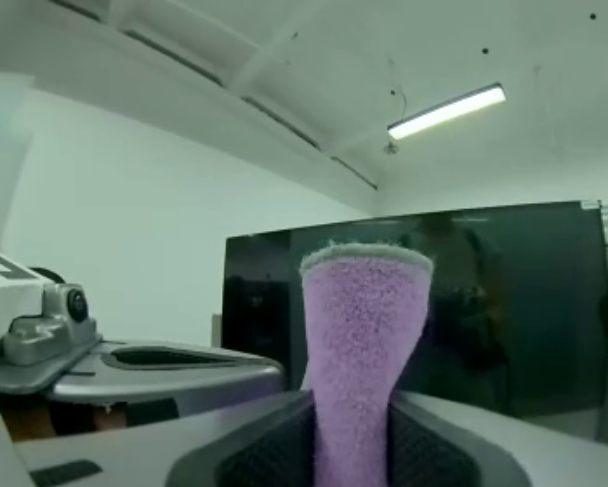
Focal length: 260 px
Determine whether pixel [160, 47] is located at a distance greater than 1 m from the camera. yes
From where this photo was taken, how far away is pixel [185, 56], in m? 2.54 m
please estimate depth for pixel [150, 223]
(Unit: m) 2.11 m
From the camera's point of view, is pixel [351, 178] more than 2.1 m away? yes
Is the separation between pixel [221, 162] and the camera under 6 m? yes
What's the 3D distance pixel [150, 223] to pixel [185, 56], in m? 1.91 m
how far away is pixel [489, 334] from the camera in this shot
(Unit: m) 0.25 m
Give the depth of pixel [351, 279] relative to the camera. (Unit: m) 0.10 m
